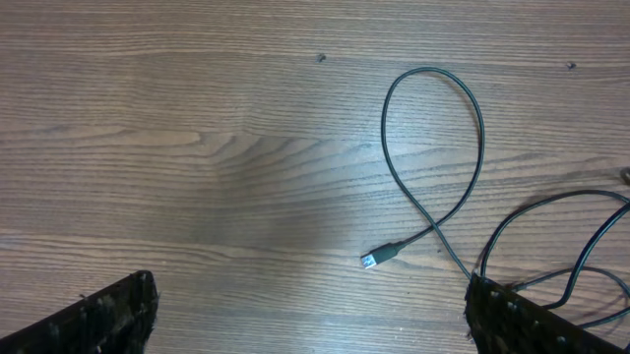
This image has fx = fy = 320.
Operator: In this photo, does the spot at [537, 186] lie less than 27 inches from the point the shot was taken from?
Robot: yes
Operator: In this photo, does the spot at [405, 268] lie less than 5.9 inches from the point the shot was taken from?
Robot: no
Operator: In this photo, does the spot at [344, 188] lie less than 9.7 inches from the point the shot was taken from?
Robot: no
Operator: In this photo, does the spot at [184, 128] lie less than 18 inches from the point the shot was taken from?
Robot: yes
Operator: In this photo, does the spot at [404, 299] lie less than 30 inches from the point the shot was taken from?
Robot: yes
Operator: In this photo, does the spot at [28, 305] lie less than 20 inches from the point the shot was taken from?
Robot: yes
Operator: I need to know: is the spot at [114, 22] over 6.8 inches from the camera?
Robot: yes
